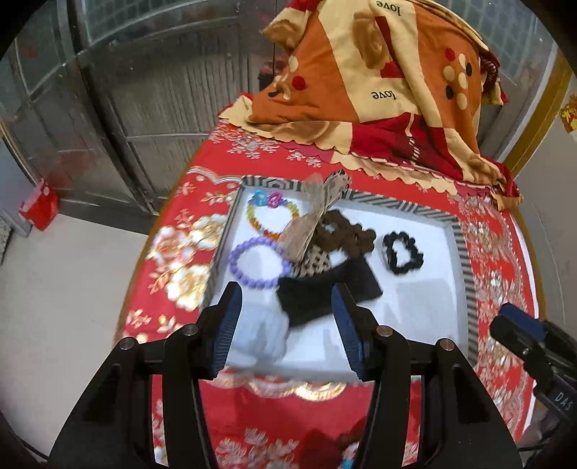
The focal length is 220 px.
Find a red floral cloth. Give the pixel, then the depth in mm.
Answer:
(202,173), 321 mm

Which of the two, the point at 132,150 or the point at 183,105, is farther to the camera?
the point at 132,150

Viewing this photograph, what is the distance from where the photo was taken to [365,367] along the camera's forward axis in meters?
0.065

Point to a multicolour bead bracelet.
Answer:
[271, 215]

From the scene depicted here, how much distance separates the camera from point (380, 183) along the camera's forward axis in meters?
0.342

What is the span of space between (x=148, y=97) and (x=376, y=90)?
2.500ft

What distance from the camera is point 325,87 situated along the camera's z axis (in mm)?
358

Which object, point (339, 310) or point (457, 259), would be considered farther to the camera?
point (457, 259)

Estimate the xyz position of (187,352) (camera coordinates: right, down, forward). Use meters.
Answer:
(-0.035, 0.041, 0.065)

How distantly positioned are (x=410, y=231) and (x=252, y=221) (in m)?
0.228

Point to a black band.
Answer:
[325,292]

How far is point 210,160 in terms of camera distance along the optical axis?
0.339 metres

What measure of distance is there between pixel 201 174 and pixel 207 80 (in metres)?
0.466

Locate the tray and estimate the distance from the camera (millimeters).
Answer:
(465,260), 241 millimeters

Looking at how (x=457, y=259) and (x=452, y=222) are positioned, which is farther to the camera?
(x=452, y=222)

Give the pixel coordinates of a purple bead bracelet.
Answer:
(258,265)

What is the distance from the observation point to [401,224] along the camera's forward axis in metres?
0.298

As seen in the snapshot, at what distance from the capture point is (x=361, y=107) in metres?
0.376

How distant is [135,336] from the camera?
194 millimetres

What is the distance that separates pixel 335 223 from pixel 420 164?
26.8 cm

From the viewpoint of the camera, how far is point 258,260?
0.261 meters

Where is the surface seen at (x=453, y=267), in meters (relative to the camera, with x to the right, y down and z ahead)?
(0.253, 0.047, 0.263)
